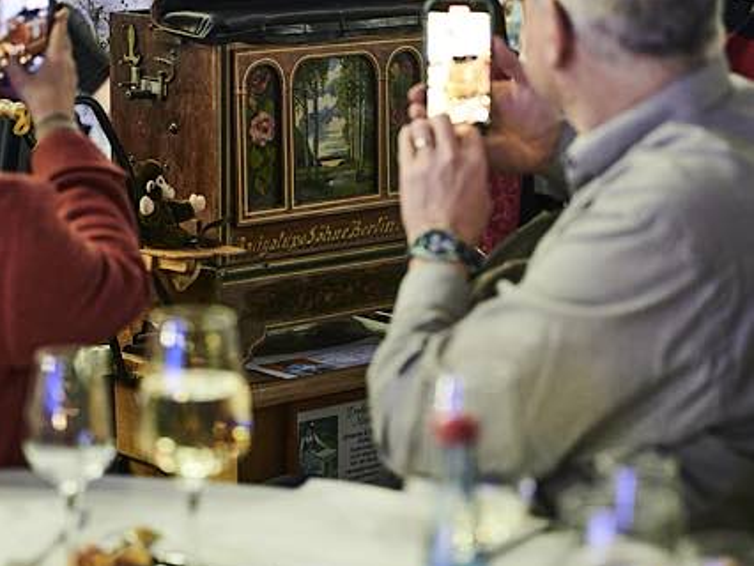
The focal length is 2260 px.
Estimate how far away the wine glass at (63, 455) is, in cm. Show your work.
Opposite edges: (60, 347), (71, 539)
Actual span ≈ 17.9 cm
Span in the image = √((71 - 60)² + (539 - 347)²) = 192 px
Distance = focal length × actual span / span in the image = 2260 × 17.9 / 192 = 210.7 cm
